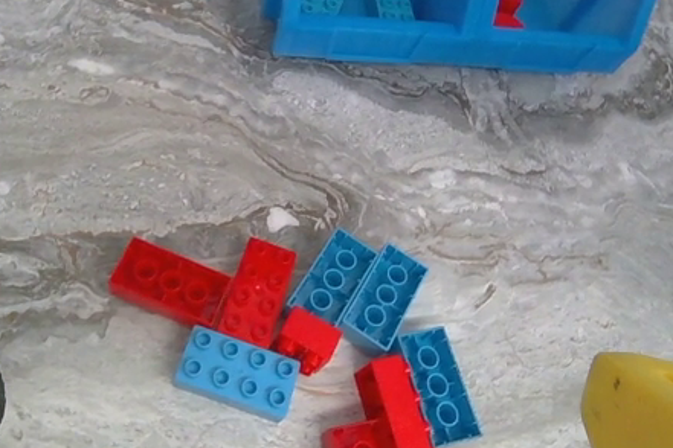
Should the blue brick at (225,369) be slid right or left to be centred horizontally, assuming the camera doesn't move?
Right

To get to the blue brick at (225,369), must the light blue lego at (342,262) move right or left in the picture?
Left

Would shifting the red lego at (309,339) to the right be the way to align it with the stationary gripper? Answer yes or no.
No

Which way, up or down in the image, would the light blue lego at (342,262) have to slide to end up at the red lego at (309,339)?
Down

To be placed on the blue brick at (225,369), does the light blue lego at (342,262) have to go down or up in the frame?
Down

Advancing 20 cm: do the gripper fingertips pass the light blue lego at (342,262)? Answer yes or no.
No

